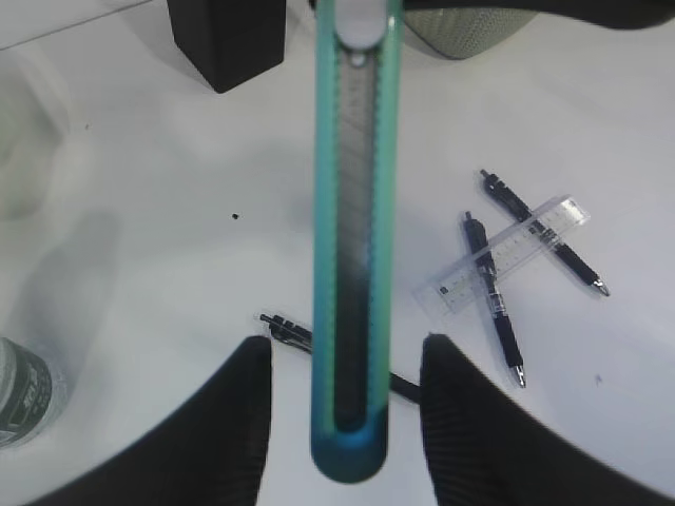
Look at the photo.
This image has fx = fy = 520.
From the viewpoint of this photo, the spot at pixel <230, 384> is 9.4 centimetres away.
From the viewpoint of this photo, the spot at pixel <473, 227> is 42.9 centimetres away.
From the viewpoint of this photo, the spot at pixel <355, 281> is 9.9 centimetres away.
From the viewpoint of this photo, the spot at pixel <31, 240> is 38.8 centimetres away.
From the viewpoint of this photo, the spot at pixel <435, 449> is 10.6 centimetres away.
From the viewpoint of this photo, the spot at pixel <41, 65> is 44.7 centimetres away.
